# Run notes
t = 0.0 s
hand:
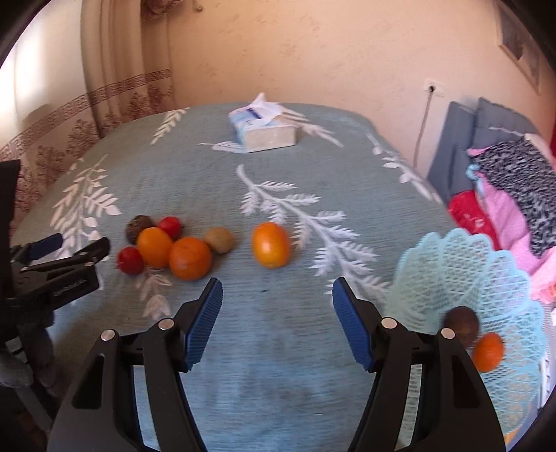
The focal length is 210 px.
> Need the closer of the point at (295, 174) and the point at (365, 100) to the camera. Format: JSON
{"value": "point at (295, 174)"}
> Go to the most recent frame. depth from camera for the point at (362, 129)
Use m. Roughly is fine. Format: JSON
{"value_m": 0.44}
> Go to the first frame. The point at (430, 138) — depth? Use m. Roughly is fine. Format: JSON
{"value_m": 1.08}
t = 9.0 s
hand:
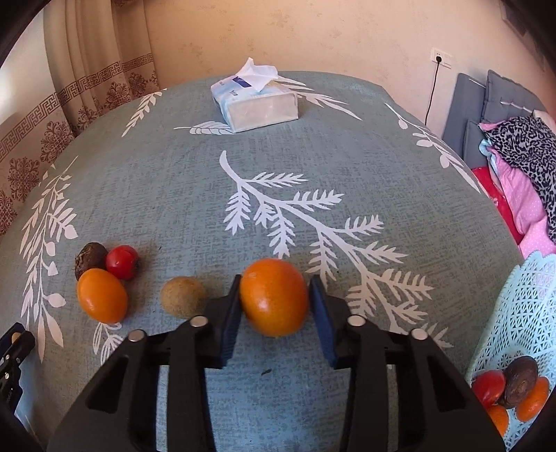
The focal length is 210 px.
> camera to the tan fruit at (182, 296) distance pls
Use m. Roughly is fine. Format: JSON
{"value_m": 0.11}
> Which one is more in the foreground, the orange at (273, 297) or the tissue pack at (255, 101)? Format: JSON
{"value": "orange"}
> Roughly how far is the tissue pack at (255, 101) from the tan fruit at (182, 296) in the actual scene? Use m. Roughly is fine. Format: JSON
{"value_m": 0.22}
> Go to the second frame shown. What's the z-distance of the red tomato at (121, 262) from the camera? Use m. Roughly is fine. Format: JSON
{"value_m": 0.12}
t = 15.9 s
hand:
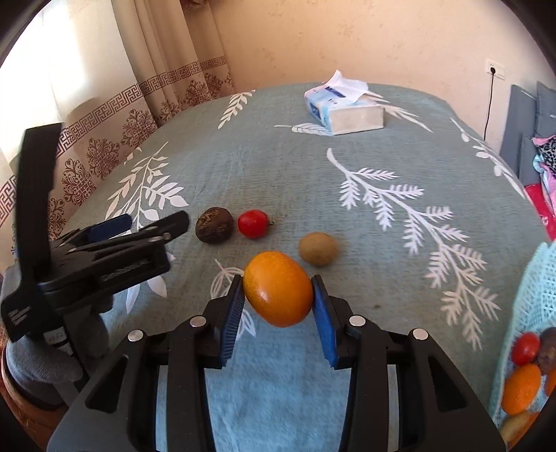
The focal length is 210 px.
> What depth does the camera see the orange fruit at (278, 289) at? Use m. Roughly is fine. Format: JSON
{"value_m": 0.10}
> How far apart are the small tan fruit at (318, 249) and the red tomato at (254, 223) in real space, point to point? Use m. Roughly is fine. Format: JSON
{"value_m": 0.06}
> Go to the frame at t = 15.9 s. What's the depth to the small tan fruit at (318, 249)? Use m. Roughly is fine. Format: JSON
{"value_m": 0.15}
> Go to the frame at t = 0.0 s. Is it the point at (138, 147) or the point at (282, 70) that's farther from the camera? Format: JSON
{"value": "point at (282, 70)"}
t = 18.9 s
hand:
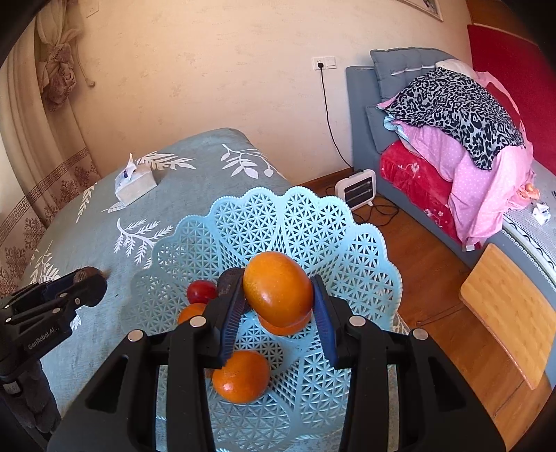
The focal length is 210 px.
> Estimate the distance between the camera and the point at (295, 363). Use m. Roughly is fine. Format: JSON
{"value_m": 0.13}
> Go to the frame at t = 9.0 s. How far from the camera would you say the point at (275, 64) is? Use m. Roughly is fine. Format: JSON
{"value_m": 0.79}
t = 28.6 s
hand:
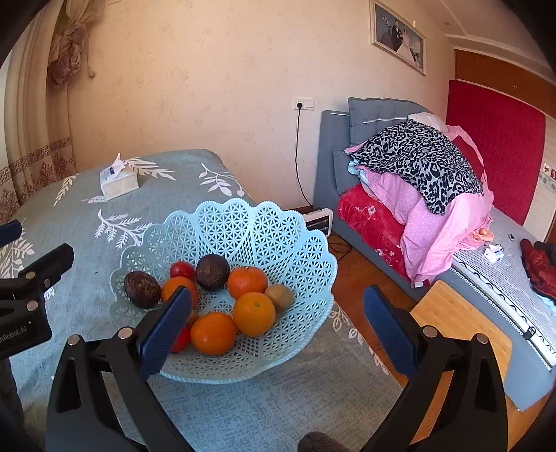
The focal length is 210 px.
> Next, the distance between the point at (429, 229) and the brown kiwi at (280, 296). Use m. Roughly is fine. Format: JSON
{"value_m": 1.04}
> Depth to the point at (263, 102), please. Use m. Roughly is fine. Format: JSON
{"value_m": 1.21}
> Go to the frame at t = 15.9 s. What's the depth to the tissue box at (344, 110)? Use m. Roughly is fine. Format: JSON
{"value_m": 0.26}
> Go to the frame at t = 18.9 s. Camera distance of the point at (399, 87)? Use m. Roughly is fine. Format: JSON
{"value_m": 1.01}
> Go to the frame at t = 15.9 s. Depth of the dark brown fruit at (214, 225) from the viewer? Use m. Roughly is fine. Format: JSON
{"value_m": 0.19}
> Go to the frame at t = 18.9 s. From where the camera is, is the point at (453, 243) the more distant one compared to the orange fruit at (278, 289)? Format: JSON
{"value": true}
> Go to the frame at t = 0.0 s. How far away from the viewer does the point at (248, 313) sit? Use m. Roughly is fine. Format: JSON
{"value_m": 0.17}
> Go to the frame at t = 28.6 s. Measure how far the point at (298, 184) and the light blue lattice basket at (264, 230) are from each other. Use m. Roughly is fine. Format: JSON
{"value_m": 1.45}
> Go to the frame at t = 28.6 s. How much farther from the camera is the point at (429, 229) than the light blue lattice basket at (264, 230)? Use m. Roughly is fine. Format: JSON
{"value_m": 0.61}
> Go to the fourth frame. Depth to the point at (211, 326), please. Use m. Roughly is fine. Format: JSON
{"value_m": 0.08}
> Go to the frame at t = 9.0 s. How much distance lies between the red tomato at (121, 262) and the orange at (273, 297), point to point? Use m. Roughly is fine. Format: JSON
{"value_m": 0.11}
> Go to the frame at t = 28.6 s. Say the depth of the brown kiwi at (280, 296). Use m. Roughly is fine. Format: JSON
{"value_m": 0.18}
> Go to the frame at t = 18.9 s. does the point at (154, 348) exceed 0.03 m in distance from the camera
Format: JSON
{"value": true}
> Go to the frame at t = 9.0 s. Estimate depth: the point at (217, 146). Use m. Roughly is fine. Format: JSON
{"value_m": 0.22}
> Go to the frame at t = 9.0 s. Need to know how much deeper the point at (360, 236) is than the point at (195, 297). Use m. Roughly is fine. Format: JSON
{"value_m": 0.04}
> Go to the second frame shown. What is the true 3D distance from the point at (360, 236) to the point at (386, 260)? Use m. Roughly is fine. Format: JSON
{"value_m": 0.03}
